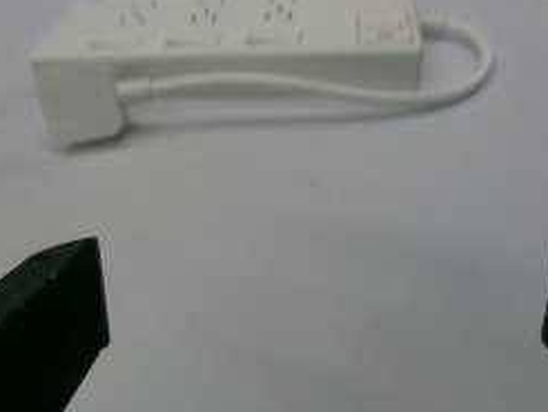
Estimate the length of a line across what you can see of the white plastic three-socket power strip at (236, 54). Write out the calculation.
Real size ≈ 23.9 cm
Endpoints: (37, 75), (476, 29)
Apparent size = √((476 − 37)² + (75 − 29)²) = 441 px
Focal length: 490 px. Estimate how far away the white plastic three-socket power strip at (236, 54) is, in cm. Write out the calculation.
Distance from the camera = focal length × real size / apparent size = 490 × 23.9 / 441 = 26.6 cm
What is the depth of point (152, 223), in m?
0.203
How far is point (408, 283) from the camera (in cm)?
17.2
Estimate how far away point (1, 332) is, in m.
0.063
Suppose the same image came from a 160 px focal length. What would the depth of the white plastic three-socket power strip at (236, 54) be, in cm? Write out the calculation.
Distance from the camera = focal length × real size / apparent size = 160 × 23.9 / 441 = 8.7 cm
